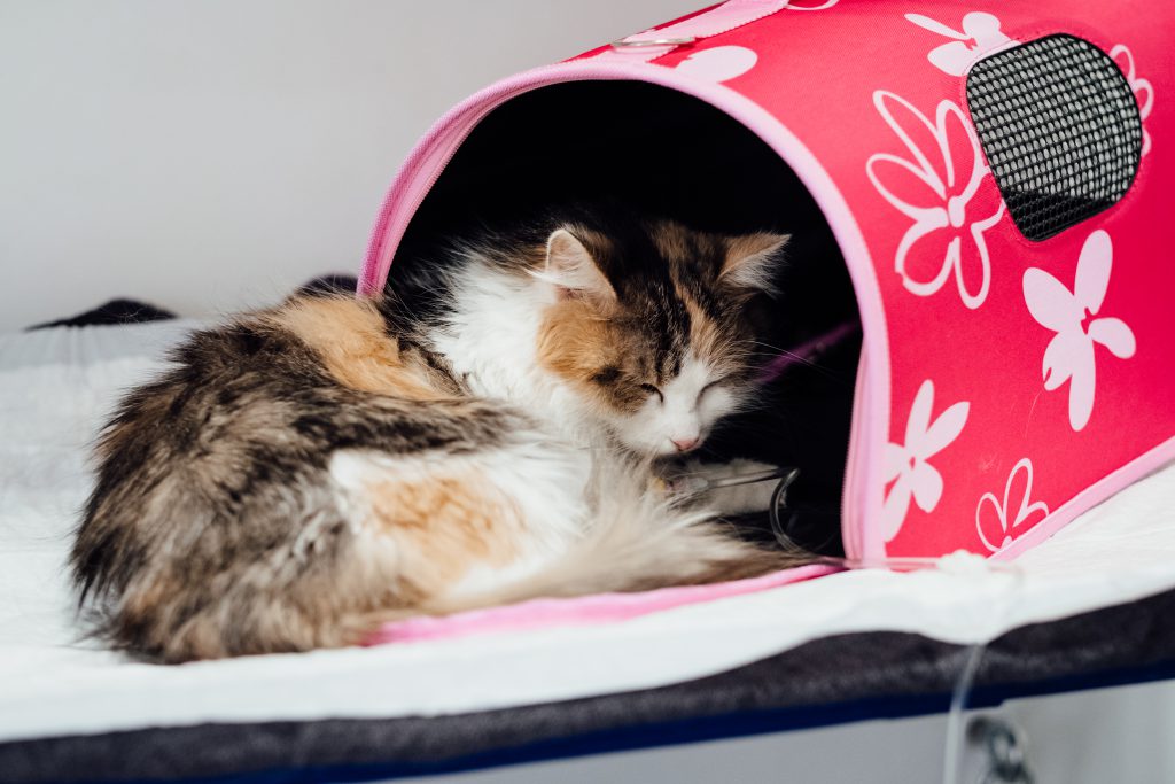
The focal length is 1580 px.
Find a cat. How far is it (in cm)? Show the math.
Pixel: (430, 445)
Edges: (71, 564), (753, 334)
Size in the image = sqrt((753 - 71)^2 + (564 - 334)^2) = 720 px
Physical size ≈ 37.0 cm
Distance from the camera = focal length * physical size / size in the image = 1580 * 37.0 / 720 = 81.2 cm
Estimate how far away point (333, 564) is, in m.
0.739
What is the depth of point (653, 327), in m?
0.912
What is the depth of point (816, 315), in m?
1.110
